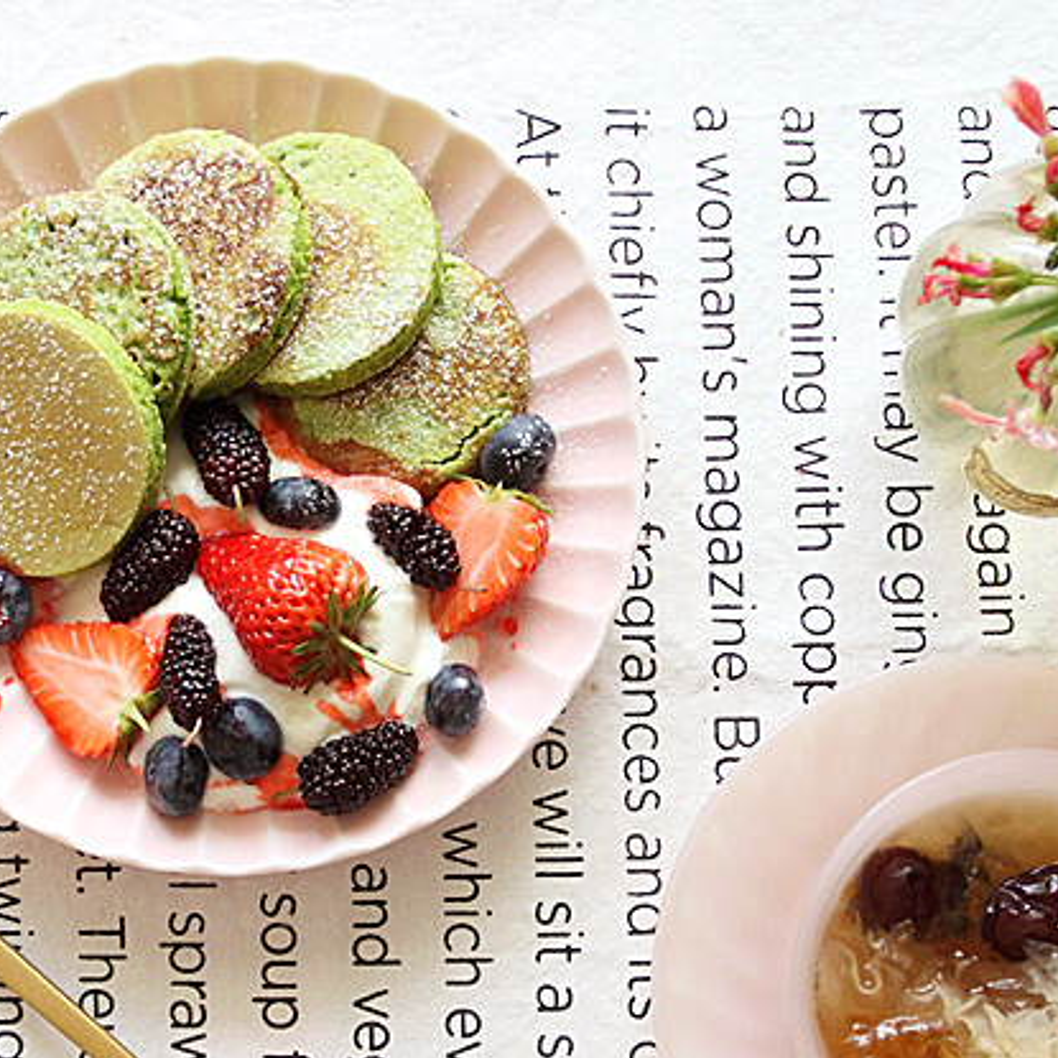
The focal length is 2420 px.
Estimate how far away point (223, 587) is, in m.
0.565
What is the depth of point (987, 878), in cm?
55.1
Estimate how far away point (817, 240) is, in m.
0.604
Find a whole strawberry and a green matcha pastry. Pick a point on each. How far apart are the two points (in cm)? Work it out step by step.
Whole strawberry: pixel (291, 605), depth ≈ 55.3 cm
Green matcha pastry: pixel (31, 437), depth ≈ 55.7 cm
Difference across the image ≈ 7.1 cm
Depth difference = 55.7 - 55.3 = 0.4 cm
Total distance = √(difference across the image² + depth difference²) = √(7.1² + 0.4²) = 7.1 cm
